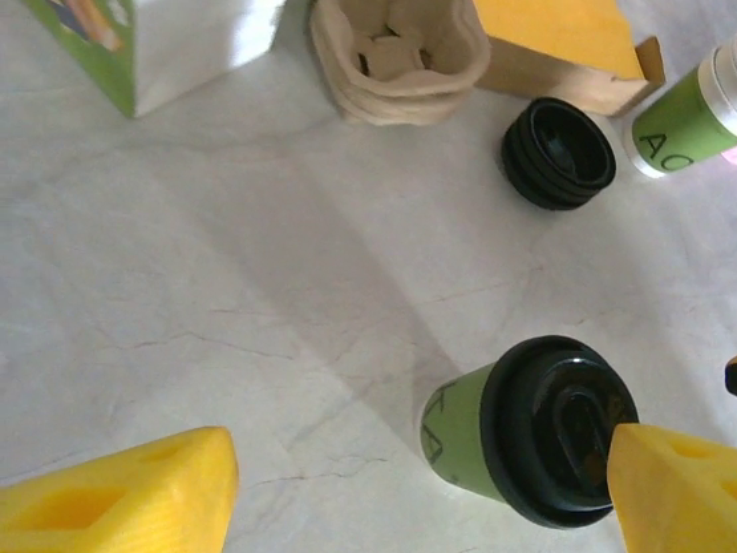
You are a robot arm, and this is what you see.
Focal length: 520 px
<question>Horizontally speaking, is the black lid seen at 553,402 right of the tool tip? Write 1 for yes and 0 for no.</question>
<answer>1</answer>
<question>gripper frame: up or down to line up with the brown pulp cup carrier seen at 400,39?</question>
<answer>up</answer>
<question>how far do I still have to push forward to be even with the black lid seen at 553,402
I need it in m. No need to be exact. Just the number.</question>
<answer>0.11</answer>
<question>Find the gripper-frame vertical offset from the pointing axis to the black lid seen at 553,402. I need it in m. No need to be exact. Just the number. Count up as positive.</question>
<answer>-0.09</answer>
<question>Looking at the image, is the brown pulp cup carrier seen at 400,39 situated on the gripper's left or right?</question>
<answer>left</answer>
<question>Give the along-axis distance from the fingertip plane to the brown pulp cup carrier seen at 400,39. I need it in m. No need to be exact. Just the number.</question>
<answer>0.34</answer>
